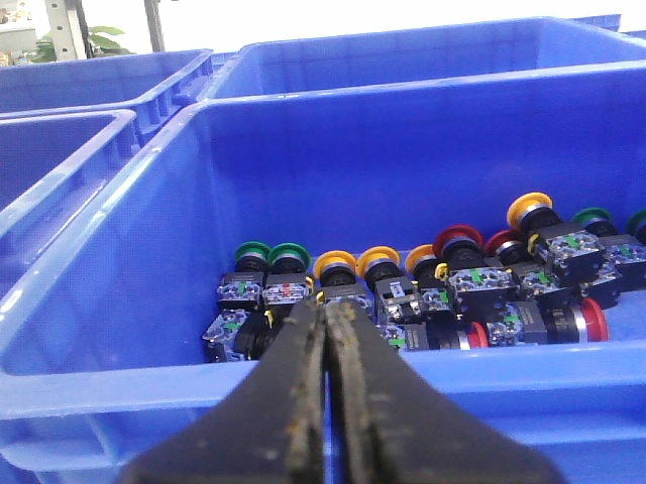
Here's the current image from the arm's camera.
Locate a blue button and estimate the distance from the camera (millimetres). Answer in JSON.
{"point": null, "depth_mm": null}
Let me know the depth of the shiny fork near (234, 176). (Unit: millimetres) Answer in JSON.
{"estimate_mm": null}
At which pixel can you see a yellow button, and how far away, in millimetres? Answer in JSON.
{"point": [335, 270], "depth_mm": 403}
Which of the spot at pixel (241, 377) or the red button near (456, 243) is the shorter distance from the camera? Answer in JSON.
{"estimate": "spot at pixel (241, 377)"}
